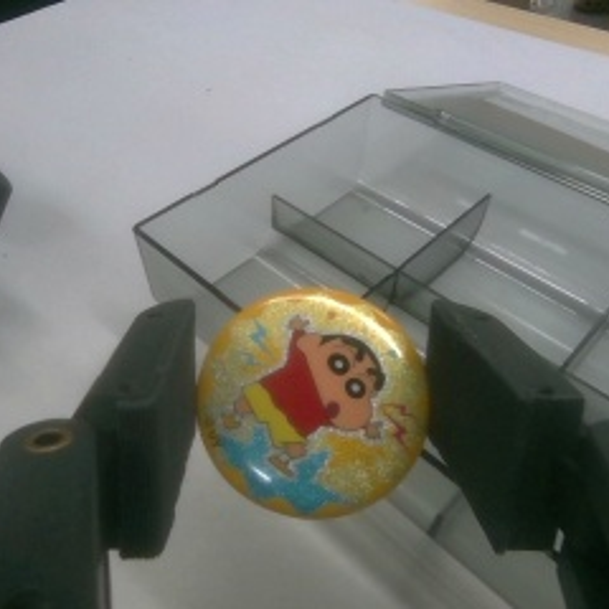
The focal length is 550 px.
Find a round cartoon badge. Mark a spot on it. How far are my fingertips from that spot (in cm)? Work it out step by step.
Where the fingertips would meet: at (306, 336), depth ~ 11.2 cm
Round cartoon badge: at (310, 386), depth ~ 8.5 cm
Forward = object depth - fingertip depth = 8.5 - 11.2 = -2.7 cm
Right of the fingertips ~ -0.1 cm
Down from the fingertips ~ 0.6 cm
Total distance = sqrt(forward**2 + right**2 + down**2) = sqrt((-2.7)**2 + (-0.1)**2 + 0.6**2) = 2.8 cm
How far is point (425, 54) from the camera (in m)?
0.354
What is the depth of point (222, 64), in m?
0.351
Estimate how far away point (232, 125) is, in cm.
30.2
